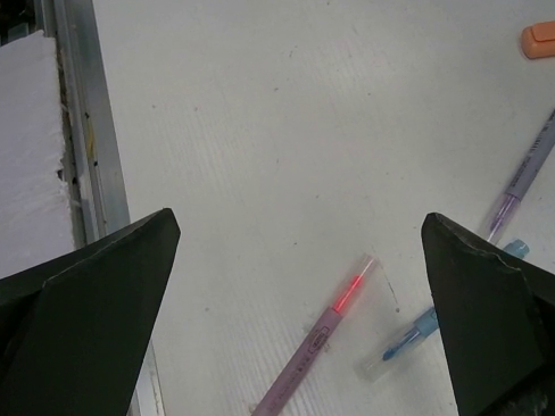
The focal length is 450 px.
Ignoring the half of the frame that the blue pen located at 409,337 is in, which half remains to look at, right or left?
Answer: left
If the image gets a direction arrow showing which way the gripper must move to reach the blue pen located at 409,337, does it point left or right?
Answer: right
